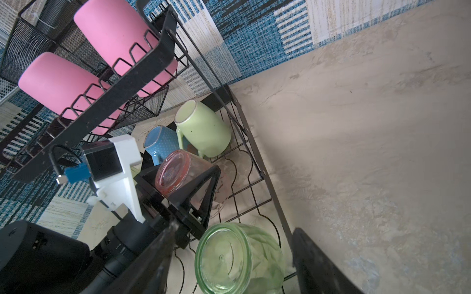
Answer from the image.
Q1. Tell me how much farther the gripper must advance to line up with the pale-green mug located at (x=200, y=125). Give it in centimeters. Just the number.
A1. 23.4

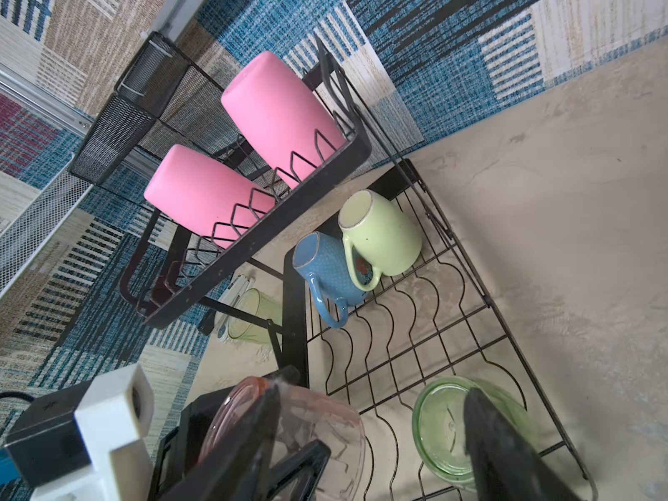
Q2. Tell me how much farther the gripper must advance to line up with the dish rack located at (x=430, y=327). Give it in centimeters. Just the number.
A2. 21.5

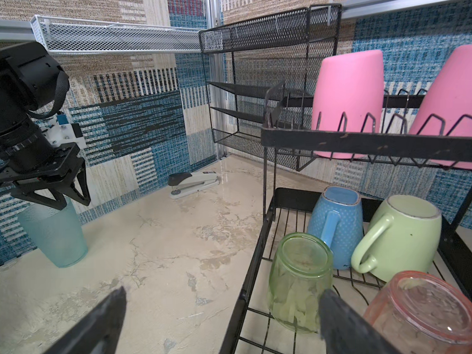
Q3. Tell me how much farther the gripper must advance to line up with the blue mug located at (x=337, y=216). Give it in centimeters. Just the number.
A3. 18.8

